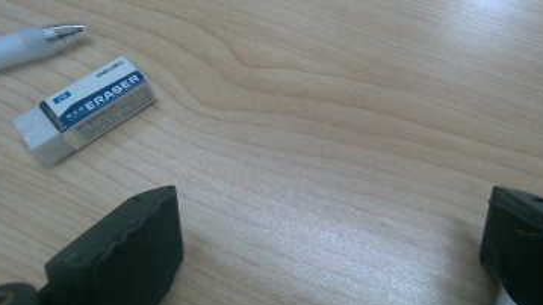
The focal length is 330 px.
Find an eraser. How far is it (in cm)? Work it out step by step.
Position in the image: (99, 101)
Endpoints: (28, 144), (143, 75)
Size in the image = √((143 - 28)² + (144 - 75)²) = 134 px
Real size ≈ 4.3 cm
Distance from the camera = focal length · real size / size in the image = 330 · 4.3 / 134 = 10.6 cm
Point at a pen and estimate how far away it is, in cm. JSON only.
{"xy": [32, 43], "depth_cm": 13.1}
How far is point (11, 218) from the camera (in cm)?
10.5
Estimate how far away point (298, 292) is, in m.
0.10
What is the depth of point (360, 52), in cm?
13.8
